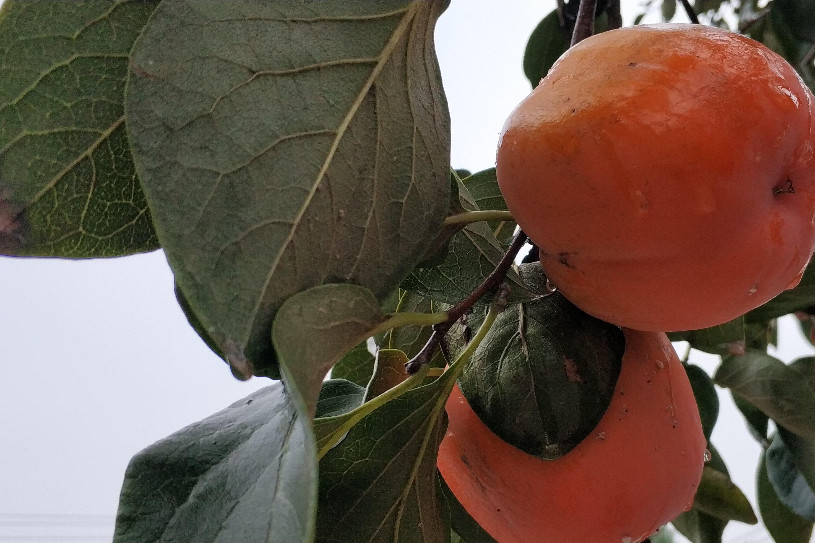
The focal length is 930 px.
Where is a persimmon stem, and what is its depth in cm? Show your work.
Pixel: (467, 304)
Endpoints: (406, 372), (528, 236)
Span in the image = sqrt((528 - 406)^2 + (372 - 236)^2) = 183 px
True span: about 4.1 cm
Depth = focal length * true span / span in the image = 930 * 4.1 / 183 = 20.8 cm
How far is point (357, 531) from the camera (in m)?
0.209
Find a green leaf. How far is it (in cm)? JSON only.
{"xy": [383, 515], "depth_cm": 21.5}
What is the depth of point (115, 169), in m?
0.194
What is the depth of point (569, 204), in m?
0.188
